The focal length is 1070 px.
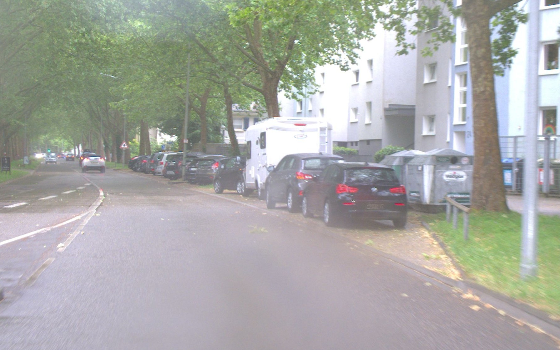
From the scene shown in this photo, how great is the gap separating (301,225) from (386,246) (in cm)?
472

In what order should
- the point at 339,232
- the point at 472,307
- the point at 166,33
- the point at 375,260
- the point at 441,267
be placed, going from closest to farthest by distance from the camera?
the point at 472,307, the point at 441,267, the point at 375,260, the point at 339,232, the point at 166,33

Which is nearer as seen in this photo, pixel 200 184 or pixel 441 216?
pixel 441 216

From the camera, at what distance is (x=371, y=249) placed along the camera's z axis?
17.3m

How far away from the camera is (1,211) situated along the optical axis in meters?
25.5

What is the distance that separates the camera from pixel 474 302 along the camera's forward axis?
1112 centimetres

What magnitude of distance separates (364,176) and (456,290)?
437 inches

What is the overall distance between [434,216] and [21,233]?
986 cm

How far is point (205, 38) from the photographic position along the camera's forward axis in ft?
175

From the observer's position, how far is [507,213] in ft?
74.3

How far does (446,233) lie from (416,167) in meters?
8.79

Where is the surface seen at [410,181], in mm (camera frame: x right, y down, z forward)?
(3474, 182, 28383)

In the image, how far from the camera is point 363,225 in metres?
23.3

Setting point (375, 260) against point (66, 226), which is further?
point (66, 226)

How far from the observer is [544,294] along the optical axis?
10505 mm

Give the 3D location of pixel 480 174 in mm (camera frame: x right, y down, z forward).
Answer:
(4891, -7, 26115)

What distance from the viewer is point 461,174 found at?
26021mm

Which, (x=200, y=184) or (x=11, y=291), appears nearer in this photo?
(x=11, y=291)

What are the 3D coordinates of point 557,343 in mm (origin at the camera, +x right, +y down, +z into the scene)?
(2283, 1379, 8802)

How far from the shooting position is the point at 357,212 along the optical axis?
22.8 metres

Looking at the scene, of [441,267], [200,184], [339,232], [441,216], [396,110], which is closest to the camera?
[441,267]

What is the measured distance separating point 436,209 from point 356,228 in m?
4.99

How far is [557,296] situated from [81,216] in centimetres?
1564
